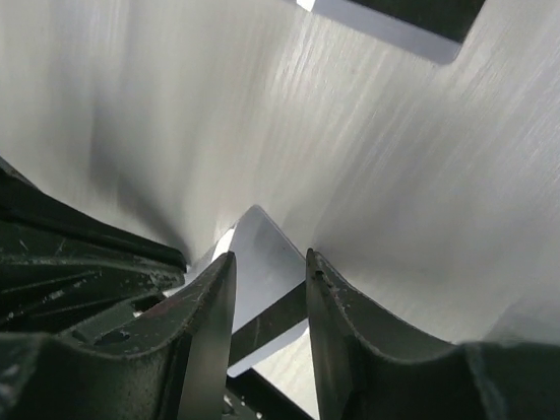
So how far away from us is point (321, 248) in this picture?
It's about 0.147 meters away.
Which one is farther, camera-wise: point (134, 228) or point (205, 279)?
Point (134, 228) is more distant.
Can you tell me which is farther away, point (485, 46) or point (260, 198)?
The farther one is point (260, 198).
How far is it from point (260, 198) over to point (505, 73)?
About 0.089 meters apart.
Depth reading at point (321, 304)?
About 0.103 meters from the camera.
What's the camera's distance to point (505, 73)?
Point (505, 73) sits about 0.100 meters away.
